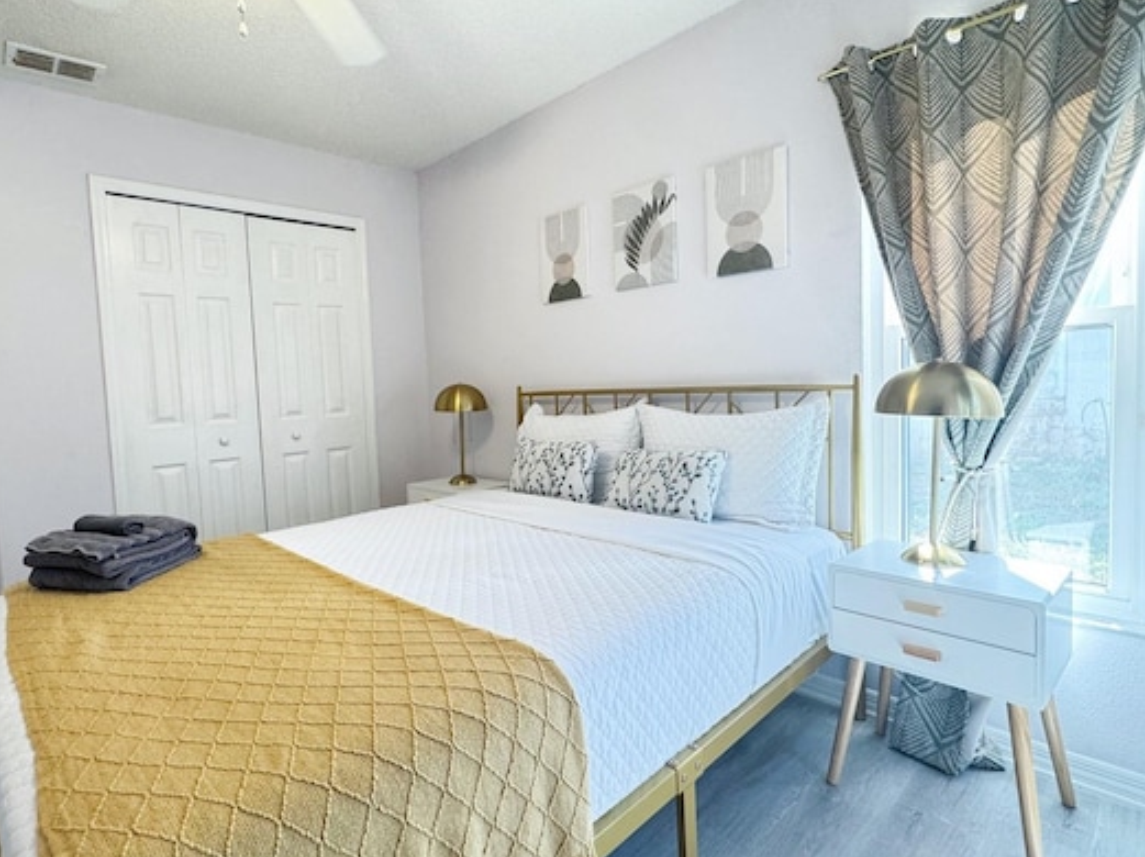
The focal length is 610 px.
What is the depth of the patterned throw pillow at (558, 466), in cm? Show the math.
Opposite edges: (510, 471), (594, 471)
Actual size ~ 36.0 cm
Size in pixels = 594 - 510 = 84 px
Distance from the camera = focal length * actual size / size in pixels = 610 * 36.0 / 84 = 261.4 cm
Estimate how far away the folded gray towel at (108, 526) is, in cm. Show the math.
Opposite edges: (74, 522), (143, 528)
Actual size ~ 21.1 cm
Size in pixels = sqrt((143 - 74)**2 + (528 - 522)**2) = 69 px
Distance from the camera = focal length * actual size / size in pixels = 610 * 21.1 / 69 = 186.5 cm
